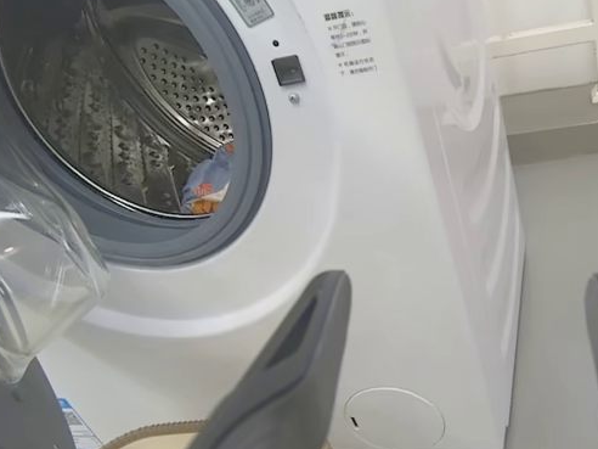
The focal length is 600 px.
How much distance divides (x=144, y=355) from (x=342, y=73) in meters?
0.419

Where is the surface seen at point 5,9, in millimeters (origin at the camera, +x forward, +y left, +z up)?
(698, 293, 220)

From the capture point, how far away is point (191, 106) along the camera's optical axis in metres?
0.984

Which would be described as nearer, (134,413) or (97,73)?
(134,413)

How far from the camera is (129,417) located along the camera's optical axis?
79.6 centimetres

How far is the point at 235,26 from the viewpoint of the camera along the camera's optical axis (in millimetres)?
499

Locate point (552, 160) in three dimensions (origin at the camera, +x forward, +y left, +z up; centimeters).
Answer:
(123.9, -55.0, 14.6)

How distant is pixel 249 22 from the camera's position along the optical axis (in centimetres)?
48.7

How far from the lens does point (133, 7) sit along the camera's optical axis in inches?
36.59

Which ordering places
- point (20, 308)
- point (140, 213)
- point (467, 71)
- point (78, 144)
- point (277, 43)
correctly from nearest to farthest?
point (20, 308) → point (277, 43) → point (467, 71) → point (140, 213) → point (78, 144)

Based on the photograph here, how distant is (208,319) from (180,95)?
1.429ft

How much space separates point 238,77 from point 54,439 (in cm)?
29.1

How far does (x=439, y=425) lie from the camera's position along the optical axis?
0.625 m

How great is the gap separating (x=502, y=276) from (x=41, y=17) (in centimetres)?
66.1

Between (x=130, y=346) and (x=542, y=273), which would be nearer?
(x=130, y=346)

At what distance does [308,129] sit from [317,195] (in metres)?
0.061

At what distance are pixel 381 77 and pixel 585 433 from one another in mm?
471

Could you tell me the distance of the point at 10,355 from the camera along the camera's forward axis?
0.388 m

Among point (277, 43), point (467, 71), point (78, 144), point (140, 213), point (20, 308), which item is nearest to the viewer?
point (20, 308)

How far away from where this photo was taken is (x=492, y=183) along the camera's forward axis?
0.720 meters

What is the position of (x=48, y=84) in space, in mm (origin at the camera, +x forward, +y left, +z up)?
(861, 312, 178)

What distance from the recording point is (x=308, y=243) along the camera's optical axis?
0.576 m

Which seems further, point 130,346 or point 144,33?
point 144,33
